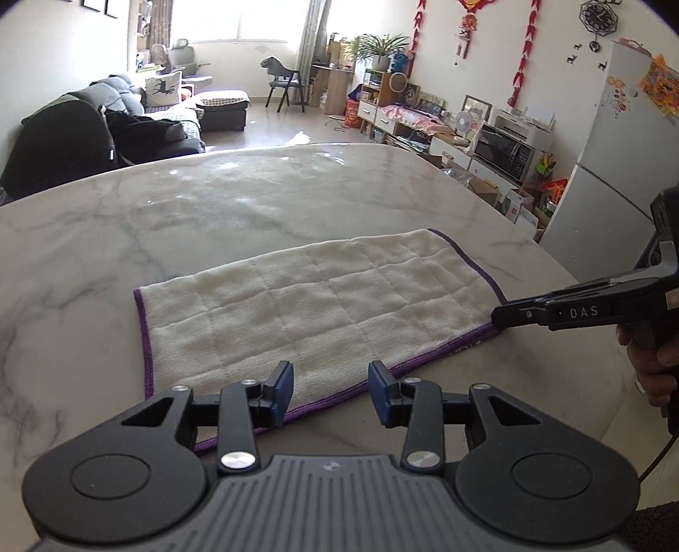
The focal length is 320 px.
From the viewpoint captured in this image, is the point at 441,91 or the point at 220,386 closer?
the point at 220,386

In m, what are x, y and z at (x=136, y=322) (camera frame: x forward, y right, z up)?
(0.201, -0.144, -0.022)

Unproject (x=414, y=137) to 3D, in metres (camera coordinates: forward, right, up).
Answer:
(2.563, 0.772, 1.407)

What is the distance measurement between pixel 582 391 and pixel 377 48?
143.53 inches

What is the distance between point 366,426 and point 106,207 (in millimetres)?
374

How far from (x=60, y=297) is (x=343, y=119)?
4138 millimetres

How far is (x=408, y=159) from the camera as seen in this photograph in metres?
0.544

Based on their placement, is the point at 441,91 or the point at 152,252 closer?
the point at 152,252

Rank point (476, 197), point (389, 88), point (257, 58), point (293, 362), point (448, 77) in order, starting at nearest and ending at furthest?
point (293, 362) < point (476, 197) < point (448, 77) < point (389, 88) < point (257, 58)

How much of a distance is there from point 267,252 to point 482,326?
0.197 meters

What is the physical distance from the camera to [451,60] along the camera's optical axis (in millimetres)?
2125

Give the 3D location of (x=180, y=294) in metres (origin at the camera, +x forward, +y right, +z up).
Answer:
(0.221, -0.114, -0.002)

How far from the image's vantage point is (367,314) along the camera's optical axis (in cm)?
23.4

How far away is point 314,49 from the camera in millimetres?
3670

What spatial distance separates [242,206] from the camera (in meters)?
0.335

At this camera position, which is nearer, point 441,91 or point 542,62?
point 542,62

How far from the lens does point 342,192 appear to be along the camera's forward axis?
1.276 ft

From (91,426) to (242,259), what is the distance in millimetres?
183

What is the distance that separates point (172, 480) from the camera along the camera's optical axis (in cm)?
4.8

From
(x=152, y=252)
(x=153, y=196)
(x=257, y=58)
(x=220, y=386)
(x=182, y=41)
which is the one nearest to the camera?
(x=220, y=386)

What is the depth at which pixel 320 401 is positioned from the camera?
179mm

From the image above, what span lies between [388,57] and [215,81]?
8.187ft

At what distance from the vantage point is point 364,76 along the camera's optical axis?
2949 mm
